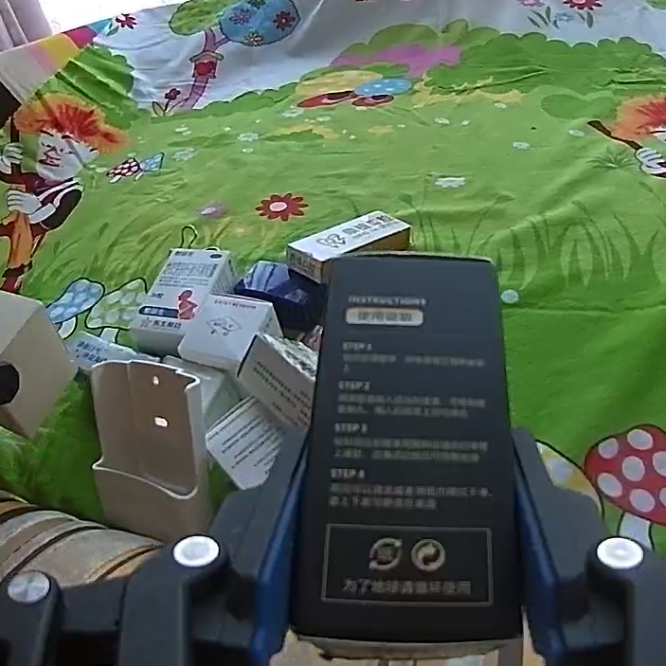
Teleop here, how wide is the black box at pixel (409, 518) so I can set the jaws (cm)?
4 cm
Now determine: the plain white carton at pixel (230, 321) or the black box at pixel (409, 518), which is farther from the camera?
the plain white carton
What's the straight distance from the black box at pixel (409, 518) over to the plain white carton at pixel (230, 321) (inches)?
9 in
